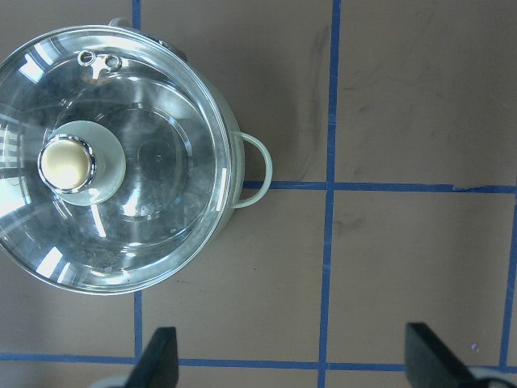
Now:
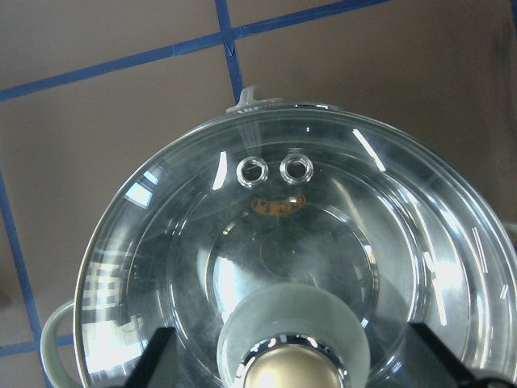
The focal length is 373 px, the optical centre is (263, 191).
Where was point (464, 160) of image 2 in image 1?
[279, 114]
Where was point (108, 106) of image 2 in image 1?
[40, 14]
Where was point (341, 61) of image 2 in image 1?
[211, 25]
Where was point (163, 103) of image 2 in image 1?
[80, 23]
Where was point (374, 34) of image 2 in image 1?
[237, 12]
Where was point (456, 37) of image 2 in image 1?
[291, 28]
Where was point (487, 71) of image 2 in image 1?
[306, 57]
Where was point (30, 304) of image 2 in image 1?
out of view
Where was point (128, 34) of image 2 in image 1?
out of view
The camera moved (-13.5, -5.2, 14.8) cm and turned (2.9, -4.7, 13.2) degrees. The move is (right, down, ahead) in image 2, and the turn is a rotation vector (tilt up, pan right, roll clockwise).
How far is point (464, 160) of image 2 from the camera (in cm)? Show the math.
Match in image 1: (279, 114)
Lens distortion: small
Without the rotation = (279, 114) rotated by (-2.9, 4.7, -13.2) degrees = (293, 128)
Disparity in x = 293 - 464 = -171 px
Pixels from centre = 293 - 263 = 30 px
Depth = (focal length * move right - pixels from centre * move ahead) / disparity = (373 * (-13.5) - 30 * 14.8) / (-171) = (-5035.5 - 444) / (-171) = -5479.5 / (-171) = 32.0 cm
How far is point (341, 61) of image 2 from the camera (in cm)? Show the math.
Match in image 1: (211, 25)
Lens distortion: small
Without the rotation = (211, 25) rotated by (-2.9, 4.7, -13.2) degrees = (209, 61)
Disparity in x = 209 - 341 = -132 px
Pixels from centre = 209 - 263 = -54 px
Depth = (focal length * move right - pixels from centre * move ahead) / disparity = (373 * (-13.5) - (-54) * 14.8) / (-132) = (-5035.5 - (-799.2)) / (-132) = -4236.3 / (-132) = 32.1 cm
